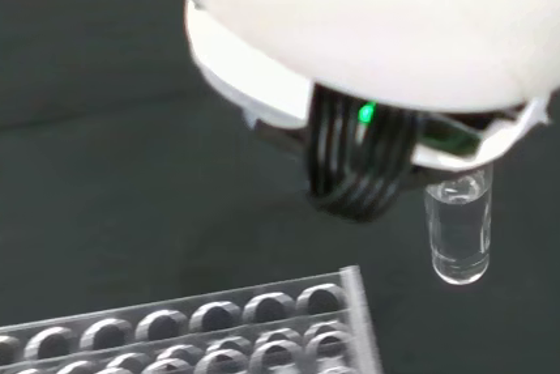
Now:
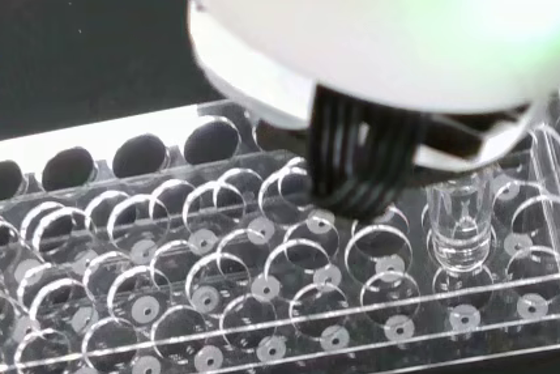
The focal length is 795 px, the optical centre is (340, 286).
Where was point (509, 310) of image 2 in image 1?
out of view
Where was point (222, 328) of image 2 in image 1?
out of view
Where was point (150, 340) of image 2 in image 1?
out of view
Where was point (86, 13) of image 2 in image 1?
[14, 221]
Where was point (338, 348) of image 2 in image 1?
out of view
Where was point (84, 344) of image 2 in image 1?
out of view
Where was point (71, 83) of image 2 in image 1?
out of view
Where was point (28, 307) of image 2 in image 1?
out of view
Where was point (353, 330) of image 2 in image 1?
out of view
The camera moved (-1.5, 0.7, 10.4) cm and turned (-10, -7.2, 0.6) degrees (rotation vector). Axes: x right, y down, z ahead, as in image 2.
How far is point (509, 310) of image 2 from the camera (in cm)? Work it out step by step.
Same point in image 1: out of view, so can't triangulate
Depth by eye ≈ 28.3 cm
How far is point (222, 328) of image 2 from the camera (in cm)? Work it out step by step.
Same point in image 1: out of view, so can't triangulate
Depth by eye ≈ 29.2 cm
